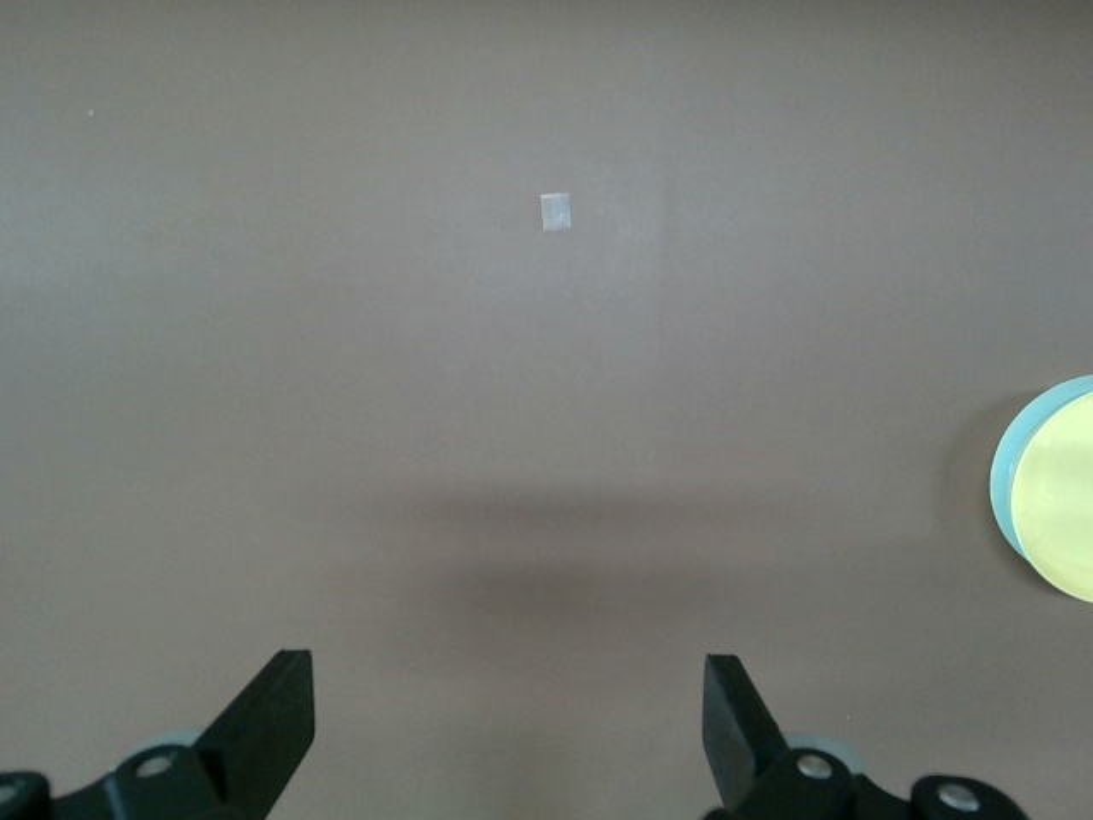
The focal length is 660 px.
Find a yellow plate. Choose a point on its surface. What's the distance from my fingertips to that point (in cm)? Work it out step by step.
Where the fingertips would meet: at (510, 667), depth ≈ 16.4 cm
Yellow plate: at (1068, 511), depth ≈ 54.0 cm
Ahead = object depth - fingertip depth = 54.0 - 16.4 = 37.6 cm
Right of the fingertips ≈ 43.5 cm
Down from the fingertips ≈ 1.5 cm
Total distance = √(ahead² + right² + down²) = √(37.6² + 43.5² + 1.5²) = 57.5 cm
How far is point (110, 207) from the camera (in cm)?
58.4
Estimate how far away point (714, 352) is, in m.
0.569
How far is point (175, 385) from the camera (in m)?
0.603
